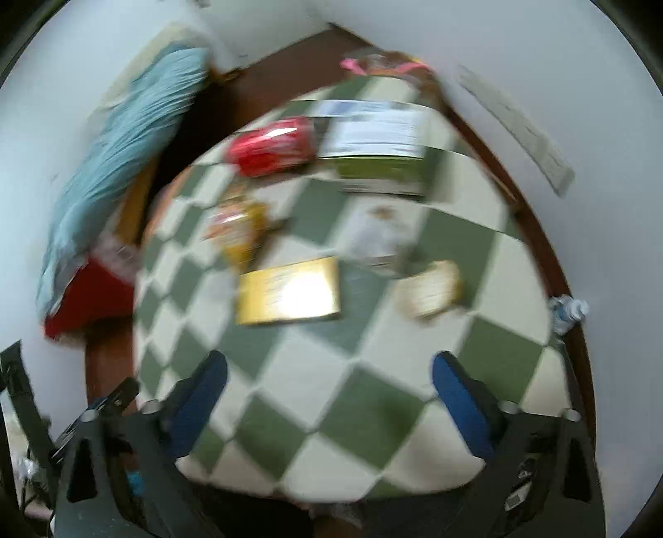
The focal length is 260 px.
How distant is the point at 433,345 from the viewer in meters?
0.19

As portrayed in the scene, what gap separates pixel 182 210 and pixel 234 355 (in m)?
0.29

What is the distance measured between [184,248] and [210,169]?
15.8 cm

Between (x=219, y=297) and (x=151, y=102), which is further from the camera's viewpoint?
(x=151, y=102)

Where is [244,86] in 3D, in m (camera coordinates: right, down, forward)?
(-0.660, -1.495, 1.478)

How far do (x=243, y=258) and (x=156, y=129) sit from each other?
959mm

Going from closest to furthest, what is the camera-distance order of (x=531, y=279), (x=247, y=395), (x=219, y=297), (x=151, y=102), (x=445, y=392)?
(x=445, y=392) < (x=531, y=279) < (x=247, y=395) < (x=219, y=297) < (x=151, y=102)

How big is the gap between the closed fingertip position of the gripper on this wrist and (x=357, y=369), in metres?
0.09

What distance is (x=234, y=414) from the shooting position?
0.24m

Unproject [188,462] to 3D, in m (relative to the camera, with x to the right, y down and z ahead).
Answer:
(-0.192, 0.248, 0.242)

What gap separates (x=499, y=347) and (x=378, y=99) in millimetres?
348

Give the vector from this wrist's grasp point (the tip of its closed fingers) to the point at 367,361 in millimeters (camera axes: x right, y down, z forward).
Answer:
(31, 33, 80)

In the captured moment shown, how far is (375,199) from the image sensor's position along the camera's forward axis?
9.96 inches

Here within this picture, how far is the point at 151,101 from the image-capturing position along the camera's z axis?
0.81 m

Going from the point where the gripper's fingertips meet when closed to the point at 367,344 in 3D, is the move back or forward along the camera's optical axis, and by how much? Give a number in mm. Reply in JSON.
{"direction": "forward", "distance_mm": 84}

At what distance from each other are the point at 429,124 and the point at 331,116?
122mm

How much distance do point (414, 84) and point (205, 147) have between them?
1.25m

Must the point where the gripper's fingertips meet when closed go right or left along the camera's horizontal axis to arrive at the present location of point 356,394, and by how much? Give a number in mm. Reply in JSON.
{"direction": "right", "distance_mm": 22}

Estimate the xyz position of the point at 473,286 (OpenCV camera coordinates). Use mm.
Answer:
(121, 5, 194)

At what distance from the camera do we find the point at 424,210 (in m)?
0.23

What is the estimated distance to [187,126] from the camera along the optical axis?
159.9 centimetres

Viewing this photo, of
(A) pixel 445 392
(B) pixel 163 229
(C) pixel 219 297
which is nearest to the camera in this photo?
(A) pixel 445 392

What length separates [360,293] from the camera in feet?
0.75

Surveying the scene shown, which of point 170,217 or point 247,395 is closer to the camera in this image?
point 247,395

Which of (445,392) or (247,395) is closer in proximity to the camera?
(445,392)

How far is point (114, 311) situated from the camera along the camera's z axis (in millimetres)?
935

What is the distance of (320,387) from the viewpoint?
21.7cm
